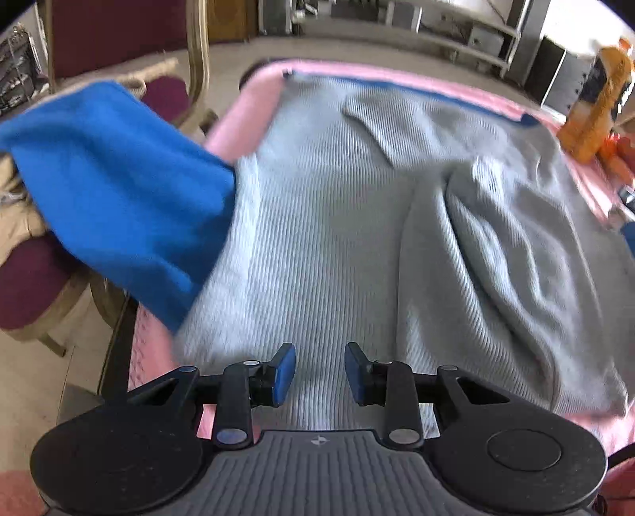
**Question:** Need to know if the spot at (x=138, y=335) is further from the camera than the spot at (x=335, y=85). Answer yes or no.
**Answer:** no

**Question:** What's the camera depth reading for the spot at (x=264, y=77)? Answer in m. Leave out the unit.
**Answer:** 0.357

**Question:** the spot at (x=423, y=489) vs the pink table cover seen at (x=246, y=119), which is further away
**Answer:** pink table cover seen at (x=246, y=119)

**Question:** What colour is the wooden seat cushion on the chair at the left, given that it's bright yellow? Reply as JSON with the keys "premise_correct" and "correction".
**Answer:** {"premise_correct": false, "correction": "The chair's seat isn't bright yellow or wooden; it is padded and dark maroon."}

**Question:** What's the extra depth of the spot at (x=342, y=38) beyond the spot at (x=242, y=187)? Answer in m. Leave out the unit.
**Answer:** 1.444

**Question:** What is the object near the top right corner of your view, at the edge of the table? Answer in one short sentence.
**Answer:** It is a bottle with an orange-brown look and a dark label.

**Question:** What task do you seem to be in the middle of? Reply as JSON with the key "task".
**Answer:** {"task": "handling or folding clothes or cloth laid out on a table"}

